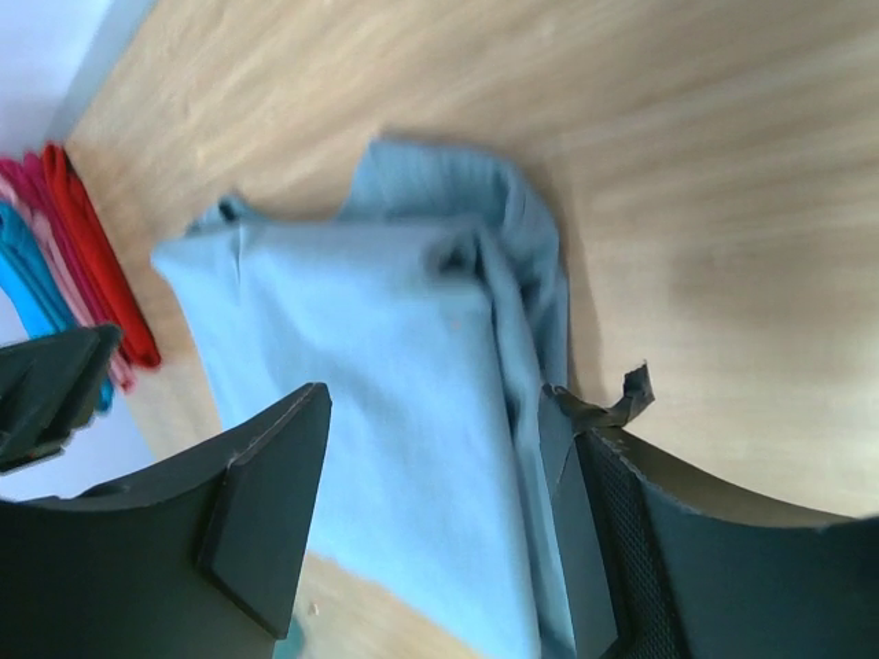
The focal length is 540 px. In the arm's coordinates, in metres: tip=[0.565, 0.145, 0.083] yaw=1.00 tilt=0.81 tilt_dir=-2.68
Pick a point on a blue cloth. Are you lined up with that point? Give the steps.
Blue cloth: at (419, 302)
Spot straight below the gripper: (525, 334)
Offset right in the picture ≈ -0.033 m
Offset up in the picture ≈ 0.007 m
Picture right, in the arm's axes = (cos(yaw), sin(yaw)) = (cos(1.00), sin(1.00)) = (0.540, 0.841)
Picture up, in the arm's axes = (-sin(yaw), cos(yaw)) = (-0.841, 0.540)
Move = offset right × picture right + offset up × picture up = -0.033 × (0.540, 0.841) + 0.007 × (-0.841, 0.540) = (-0.024, -0.024) m
Goal = tip + move = (0.565, 0.145) + (-0.024, -0.024) = (0.541, 0.121) m
Distance to move = √((-0.024)² + (-0.024)²) = 0.034 m
Lined up (within 0.02 m)? 0.034 ≥ 0.02, so no
